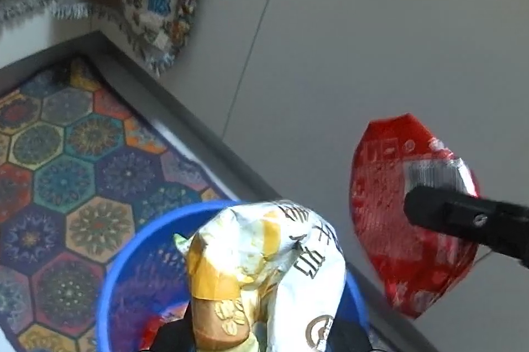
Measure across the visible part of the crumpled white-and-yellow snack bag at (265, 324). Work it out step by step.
True size ~ 3.9 cm
Edges: (193, 330), (333, 319)
Apparent size = sqrt((333 - 193)**2 + (330 - 319)**2) = 140 px
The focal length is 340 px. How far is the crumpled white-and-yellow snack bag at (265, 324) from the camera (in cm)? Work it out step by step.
Distance = focal length * true size / apparent size = 340 * 3.9 / 140 = 9.5 cm
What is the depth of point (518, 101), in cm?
24.6
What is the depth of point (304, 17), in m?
0.358
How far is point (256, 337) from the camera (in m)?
0.090
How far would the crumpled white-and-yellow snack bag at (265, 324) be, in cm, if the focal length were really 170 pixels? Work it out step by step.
Distance = focal length * true size / apparent size = 170 * 3.9 / 140 = 4.7 cm
